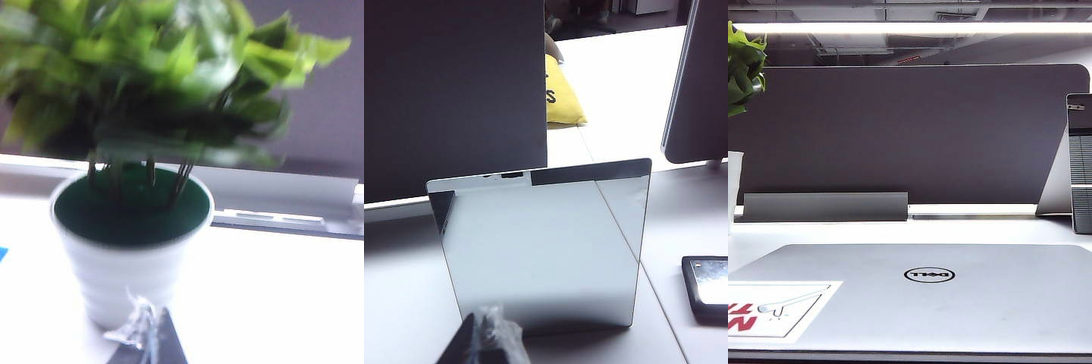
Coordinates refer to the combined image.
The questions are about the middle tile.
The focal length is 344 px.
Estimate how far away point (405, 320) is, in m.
0.45
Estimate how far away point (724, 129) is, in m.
0.56
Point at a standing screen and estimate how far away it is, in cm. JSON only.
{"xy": [546, 243], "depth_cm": 33.8}
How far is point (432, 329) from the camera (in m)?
0.44
